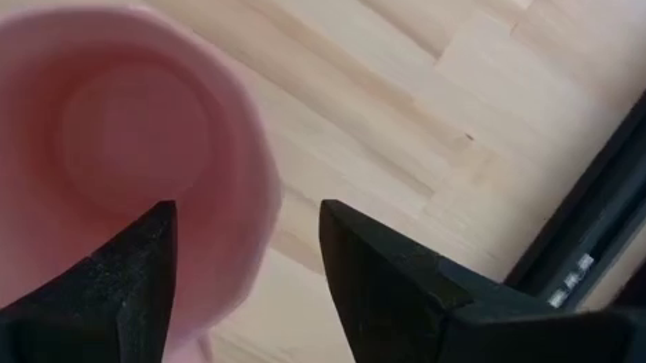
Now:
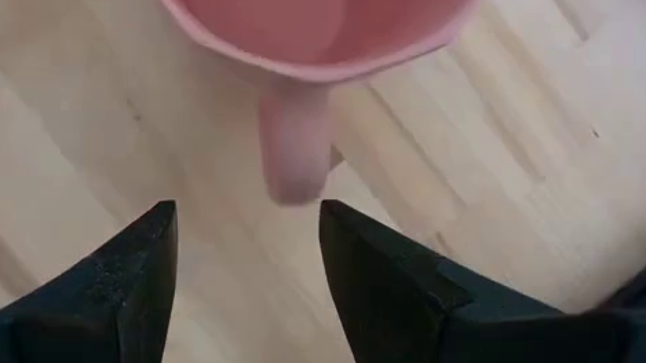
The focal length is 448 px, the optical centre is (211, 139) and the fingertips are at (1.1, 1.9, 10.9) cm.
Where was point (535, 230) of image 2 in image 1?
[438, 236]
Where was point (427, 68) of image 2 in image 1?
[304, 134]
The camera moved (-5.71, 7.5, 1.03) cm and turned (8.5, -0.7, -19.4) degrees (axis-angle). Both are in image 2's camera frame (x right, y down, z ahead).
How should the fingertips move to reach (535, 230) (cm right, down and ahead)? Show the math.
Same point in image 1: (438, 236)
Lens distortion: small
With the camera's turn undone = (438, 236) rotated by (-8.5, 0.7, 19.4) degrees = (399, 385)
Disparity in y = 385 − 230 = 155 px
Pixels from centre = 385 − 139 = 246 px
Depth = (focal length × move down − pixels from centre × move ahead) / disparity = (448 × 7.5 − 246 × 1.03) / 155 = (3360 − 253.38) / 155 = 3106.62 / 155 = 20.0 cm
Right of the camera ≈ 14.7 cm
Down from the camera ≈ 4.1 cm
Offset = (right, down, depth) − fingertips = (14.7, 4.1, 20.0) − (1.1, 1.9, 10.9) = (13.6, 2.2, 9.1) cm
Between the fingers? no
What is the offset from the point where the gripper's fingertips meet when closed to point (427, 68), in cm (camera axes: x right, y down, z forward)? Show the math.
Same point in image 1: (304, 134)
Lens distortion: small
With the camera's turn undone = (304, 134) rotated by (-8.5, 0.7, 19.4) degrees = (296, 232)
Disparity in y = 232 − 68 = 164 px
Pixels from centre = 232 − 139 = 93 px
Depth = (focal length × move down − pixels from centre × move ahead) / disparity = (448 × 7.5 − 93 × 1.03) / 164 = (3360 − 95.79) / 164 = 3264.21 / 164 = 19.9 cm
Right of the camera = (x − centre x) × depth / focal length = (427 − 211) × 19.9 / 448 = 9.6 cm
Down from the camera = (y − centre y) × depth / focal length = (68 − 139) × 19.9 / 448 = -3.2 cm
Offset = (right, down, depth) − fingertips = (9.6, -3.2, 19.9) − (1.1, 1.9, 10.9) = (8.5, -5.1, 9.0) cm
Between the fingers? no
